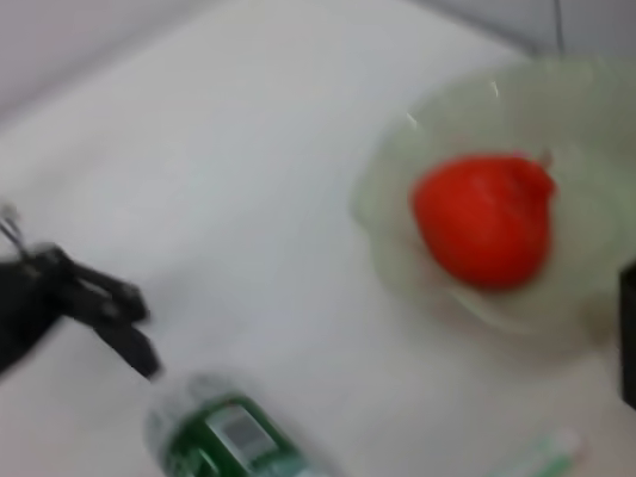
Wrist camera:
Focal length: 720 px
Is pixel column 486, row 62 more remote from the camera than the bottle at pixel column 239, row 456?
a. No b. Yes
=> b. Yes
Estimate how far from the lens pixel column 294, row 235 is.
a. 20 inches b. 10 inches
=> a. 20 inches
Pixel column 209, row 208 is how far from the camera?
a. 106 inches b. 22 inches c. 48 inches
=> b. 22 inches
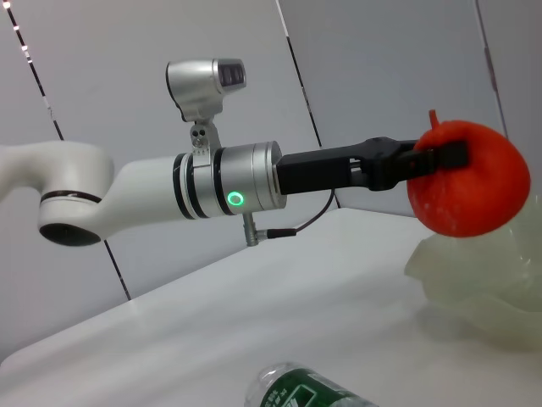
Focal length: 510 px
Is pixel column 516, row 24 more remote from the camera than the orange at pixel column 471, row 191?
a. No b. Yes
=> b. Yes
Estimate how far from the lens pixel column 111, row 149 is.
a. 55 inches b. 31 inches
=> b. 31 inches
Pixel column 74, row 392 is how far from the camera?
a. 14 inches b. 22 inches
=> b. 22 inches
